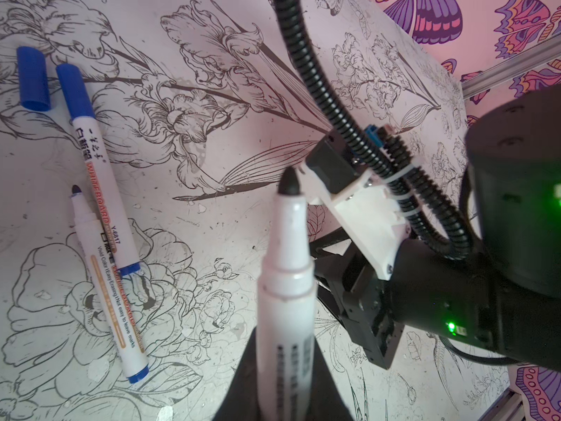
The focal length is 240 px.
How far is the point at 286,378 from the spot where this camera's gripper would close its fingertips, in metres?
0.038

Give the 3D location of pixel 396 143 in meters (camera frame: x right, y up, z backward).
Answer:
(0.062, 0.034, -0.126)

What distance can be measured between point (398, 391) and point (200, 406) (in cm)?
26.9

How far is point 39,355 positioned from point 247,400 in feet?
0.526

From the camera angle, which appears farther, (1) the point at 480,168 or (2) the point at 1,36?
(2) the point at 1,36

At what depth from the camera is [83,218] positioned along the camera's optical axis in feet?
0.497

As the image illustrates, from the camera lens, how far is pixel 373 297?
0.499 ft

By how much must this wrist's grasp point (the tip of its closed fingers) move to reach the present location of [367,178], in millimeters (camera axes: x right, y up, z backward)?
(52, 67, -44)

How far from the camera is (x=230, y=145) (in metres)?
0.229

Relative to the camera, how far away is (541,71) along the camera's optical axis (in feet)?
1.804

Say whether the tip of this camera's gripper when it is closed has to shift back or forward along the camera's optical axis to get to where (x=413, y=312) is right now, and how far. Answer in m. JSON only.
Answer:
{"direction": "forward", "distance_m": 0.056}

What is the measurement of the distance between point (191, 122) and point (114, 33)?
82 mm

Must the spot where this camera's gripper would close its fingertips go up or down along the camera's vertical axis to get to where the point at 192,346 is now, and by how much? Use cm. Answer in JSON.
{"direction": "down", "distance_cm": 5.0}

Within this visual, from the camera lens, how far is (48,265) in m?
0.149

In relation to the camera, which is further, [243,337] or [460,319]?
[243,337]

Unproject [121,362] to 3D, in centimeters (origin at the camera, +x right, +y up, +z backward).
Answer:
(-10.3, -9.2, -15.6)

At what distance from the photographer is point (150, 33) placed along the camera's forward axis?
0.200m

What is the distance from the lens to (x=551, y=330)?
0.107 metres

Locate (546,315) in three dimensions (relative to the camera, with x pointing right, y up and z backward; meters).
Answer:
(0.121, -0.044, -0.108)

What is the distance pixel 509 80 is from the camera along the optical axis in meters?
0.596

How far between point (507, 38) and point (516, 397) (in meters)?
0.759

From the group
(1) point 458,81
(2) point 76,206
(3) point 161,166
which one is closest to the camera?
(2) point 76,206

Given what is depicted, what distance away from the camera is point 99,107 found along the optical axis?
0.174m

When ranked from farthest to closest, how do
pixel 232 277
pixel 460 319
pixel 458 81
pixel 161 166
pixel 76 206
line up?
1. pixel 458 81
2. pixel 232 277
3. pixel 161 166
4. pixel 76 206
5. pixel 460 319

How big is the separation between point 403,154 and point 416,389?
36.6 centimetres

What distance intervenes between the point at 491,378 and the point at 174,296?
649 mm

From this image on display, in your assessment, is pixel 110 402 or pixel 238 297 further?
pixel 238 297
